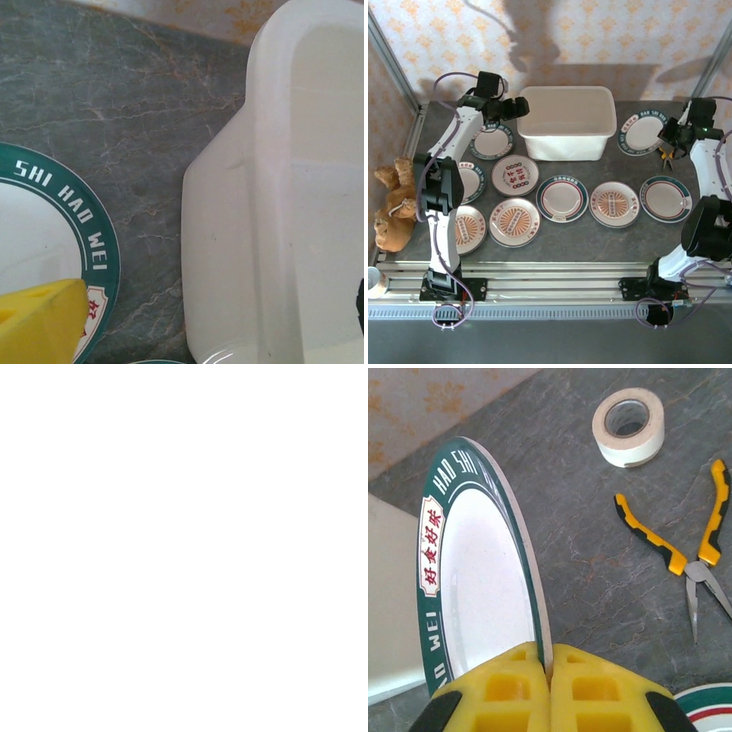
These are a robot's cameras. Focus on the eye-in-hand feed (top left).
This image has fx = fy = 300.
The gap between the jaw tips and the white translucent rectangular plastic bin located at 341,174 is about 290 mm.
